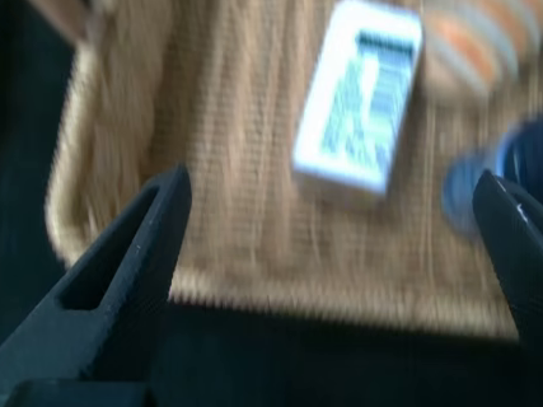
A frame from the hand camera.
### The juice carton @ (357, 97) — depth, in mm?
174 millimeters

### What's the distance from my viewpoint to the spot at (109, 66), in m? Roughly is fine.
0.17 meters

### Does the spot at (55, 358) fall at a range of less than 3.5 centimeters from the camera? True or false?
false

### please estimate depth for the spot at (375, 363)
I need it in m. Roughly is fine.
0.20 meters

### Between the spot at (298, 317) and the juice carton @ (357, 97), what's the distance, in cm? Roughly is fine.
11 centimeters

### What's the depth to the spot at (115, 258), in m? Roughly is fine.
0.10 meters

